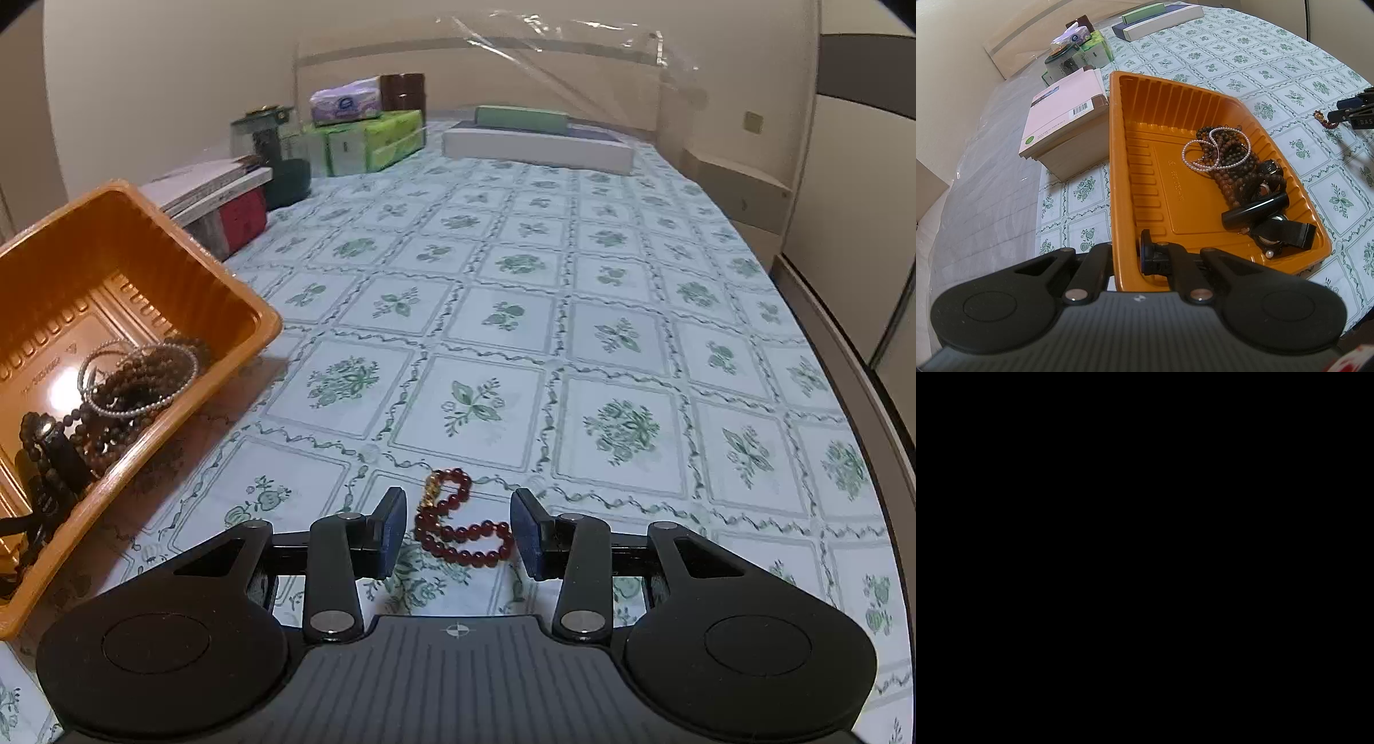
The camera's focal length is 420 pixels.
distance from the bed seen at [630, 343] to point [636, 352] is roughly 1.1 cm
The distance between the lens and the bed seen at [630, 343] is 30.1 cm.
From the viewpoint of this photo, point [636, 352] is 29.3 cm away.
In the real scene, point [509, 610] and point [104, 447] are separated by 24.5 cm, point to point.
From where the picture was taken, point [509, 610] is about 16.2 cm away.
